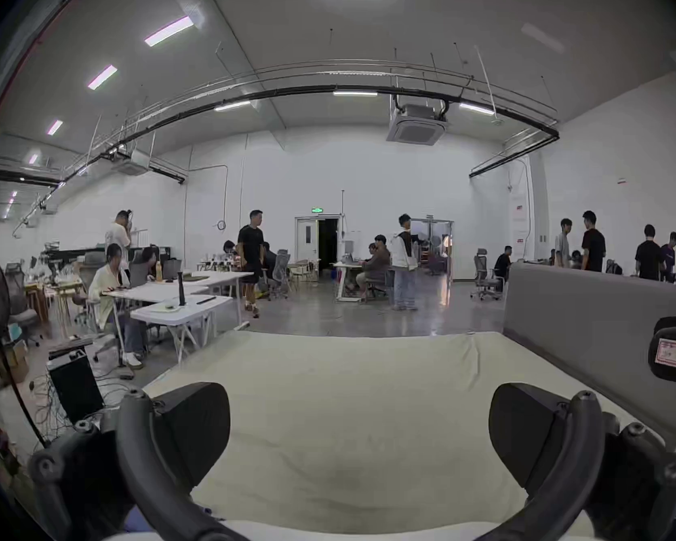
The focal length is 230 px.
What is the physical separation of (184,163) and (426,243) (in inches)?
382.13

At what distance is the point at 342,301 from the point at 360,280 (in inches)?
24.40

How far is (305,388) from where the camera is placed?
88.2cm

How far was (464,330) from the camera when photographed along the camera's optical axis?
9.214 feet

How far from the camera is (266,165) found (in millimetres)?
7118

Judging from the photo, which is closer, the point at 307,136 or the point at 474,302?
the point at 474,302

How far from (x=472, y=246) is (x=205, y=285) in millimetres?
7793

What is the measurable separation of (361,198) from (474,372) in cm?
676.5

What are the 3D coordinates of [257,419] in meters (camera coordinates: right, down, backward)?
(-0.291, 0.513, -0.666)

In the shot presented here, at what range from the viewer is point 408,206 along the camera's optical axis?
7006mm

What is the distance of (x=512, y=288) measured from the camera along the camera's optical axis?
49.91 inches

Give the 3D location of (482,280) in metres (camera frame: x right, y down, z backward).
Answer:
(3.207, 0.230, -4.465)

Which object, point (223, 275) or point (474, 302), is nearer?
point (223, 275)

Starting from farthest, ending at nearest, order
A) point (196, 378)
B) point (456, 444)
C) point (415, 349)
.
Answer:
point (415, 349), point (196, 378), point (456, 444)

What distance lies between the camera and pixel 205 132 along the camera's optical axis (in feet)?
21.020

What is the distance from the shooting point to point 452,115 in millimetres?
5325

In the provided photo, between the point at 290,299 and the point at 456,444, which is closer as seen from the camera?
the point at 456,444

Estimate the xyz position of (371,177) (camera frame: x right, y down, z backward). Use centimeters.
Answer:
(105.9, -299.6, -697.9)

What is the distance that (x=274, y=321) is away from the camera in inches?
132.92

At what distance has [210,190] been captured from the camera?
7.297 metres

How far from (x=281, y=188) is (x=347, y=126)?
3.062 meters

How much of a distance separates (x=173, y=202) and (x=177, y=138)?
245.7cm

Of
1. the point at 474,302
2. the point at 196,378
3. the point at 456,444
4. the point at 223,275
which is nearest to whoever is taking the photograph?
the point at 456,444
